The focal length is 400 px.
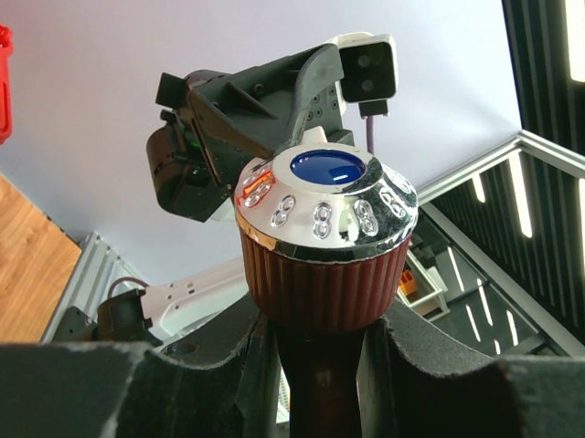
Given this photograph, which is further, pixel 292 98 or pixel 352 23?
pixel 352 23

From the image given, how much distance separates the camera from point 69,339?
58.8 centimetres

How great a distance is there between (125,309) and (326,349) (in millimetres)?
509

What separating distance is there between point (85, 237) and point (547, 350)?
4.391m

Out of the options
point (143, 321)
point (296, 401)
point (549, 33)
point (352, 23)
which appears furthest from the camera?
point (549, 33)

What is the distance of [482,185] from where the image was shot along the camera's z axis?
4027 mm

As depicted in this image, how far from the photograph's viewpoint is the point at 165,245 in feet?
2.831

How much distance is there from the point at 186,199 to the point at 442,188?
707mm

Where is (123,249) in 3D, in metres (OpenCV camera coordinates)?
(-0.349, 0.064, 0.849)

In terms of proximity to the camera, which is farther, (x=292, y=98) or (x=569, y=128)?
(x=569, y=128)

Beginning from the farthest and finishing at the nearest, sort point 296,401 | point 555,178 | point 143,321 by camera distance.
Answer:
point 555,178, point 143,321, point 296,401

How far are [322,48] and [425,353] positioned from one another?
21.5 cm

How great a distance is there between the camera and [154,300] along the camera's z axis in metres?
0.548

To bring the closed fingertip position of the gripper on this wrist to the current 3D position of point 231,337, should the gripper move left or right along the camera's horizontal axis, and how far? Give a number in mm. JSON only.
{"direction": "left", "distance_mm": 23}

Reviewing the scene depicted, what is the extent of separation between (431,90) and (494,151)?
0.781 feet

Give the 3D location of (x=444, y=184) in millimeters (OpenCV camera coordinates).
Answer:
(356, -80, 898)

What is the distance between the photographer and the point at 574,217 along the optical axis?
2.938m

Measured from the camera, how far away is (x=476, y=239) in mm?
4469

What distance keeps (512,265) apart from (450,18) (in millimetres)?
4109

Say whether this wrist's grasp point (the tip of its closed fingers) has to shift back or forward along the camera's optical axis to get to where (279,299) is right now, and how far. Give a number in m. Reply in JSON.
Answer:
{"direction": "back", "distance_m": 0.067}

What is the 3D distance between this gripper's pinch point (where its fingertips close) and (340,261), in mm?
78

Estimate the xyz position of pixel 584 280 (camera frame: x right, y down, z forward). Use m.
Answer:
(2.489, 0.527, 3.149)

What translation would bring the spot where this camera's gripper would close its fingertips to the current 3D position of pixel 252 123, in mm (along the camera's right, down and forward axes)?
(-31, -68, 57)

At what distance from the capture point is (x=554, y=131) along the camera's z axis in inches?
103.36

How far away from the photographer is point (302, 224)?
0.072m

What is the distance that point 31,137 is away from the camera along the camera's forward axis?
710 mm

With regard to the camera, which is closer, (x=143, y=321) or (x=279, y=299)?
(x=279, y=299)
